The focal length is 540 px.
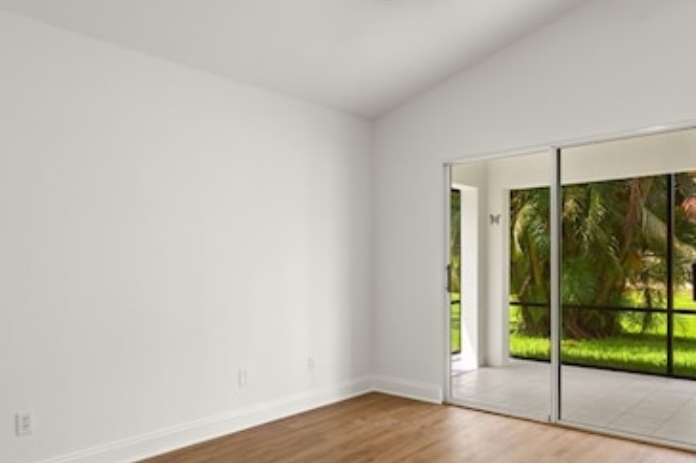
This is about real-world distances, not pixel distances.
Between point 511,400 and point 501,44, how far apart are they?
3.02 meters

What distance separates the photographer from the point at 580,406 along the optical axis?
4436mm

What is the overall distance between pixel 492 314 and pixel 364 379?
141cm

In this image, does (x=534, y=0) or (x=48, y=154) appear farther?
(x=534, y=0)

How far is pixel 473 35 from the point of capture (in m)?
4.32

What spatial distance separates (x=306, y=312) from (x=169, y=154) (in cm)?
179

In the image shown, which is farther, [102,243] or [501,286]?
[501,286]

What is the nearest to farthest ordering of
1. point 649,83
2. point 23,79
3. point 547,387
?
point 23,79 < point 649,83 < point 547,387

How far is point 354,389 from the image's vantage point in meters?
5.08

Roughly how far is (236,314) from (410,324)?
1746mm

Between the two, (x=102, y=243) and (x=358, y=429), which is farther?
(x=358, y=429)

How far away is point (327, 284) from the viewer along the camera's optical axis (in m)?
4.91

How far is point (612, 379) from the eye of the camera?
5.23 m

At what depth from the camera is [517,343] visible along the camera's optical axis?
495 centimetres

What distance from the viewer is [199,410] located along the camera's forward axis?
3.81 m

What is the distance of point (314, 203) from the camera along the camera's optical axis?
15.9 ft

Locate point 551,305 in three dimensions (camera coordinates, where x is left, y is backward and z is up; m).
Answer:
(-1.65, -4.31, -0.61)

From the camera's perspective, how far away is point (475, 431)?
3.94 metres

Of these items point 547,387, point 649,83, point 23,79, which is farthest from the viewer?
point 547,387

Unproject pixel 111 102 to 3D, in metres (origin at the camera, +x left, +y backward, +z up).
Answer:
(1.50, -3.50, 0.81)

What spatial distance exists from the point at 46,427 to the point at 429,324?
3144 millimetres

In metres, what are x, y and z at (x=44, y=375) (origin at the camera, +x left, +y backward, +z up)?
(1.76, -3.07, -0.85)

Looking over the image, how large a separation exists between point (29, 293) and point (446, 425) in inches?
119
